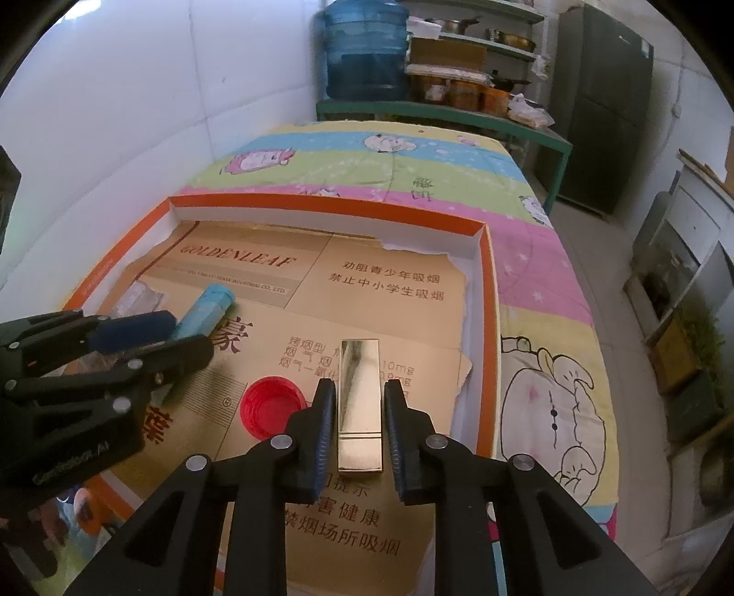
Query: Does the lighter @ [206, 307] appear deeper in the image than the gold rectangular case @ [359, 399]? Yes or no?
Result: Yes
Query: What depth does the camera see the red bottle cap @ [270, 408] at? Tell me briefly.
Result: Estimated at 12.2 centimeters.
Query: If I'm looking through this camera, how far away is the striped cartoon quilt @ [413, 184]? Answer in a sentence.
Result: It's about 28.3 centimeters away.
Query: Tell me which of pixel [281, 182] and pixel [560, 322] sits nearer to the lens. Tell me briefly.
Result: Looks like pixel [560, 322].
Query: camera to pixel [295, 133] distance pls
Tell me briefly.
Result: Maybe 45.8 centimeters.
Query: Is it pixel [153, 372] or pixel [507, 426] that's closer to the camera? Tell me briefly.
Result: Closer: pixel [153, 372]
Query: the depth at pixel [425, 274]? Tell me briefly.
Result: Roughly 18.2 centimeters from the viewpoint.
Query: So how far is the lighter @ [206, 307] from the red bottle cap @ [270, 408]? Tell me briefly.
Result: Estimated: 7.2 centimeters.
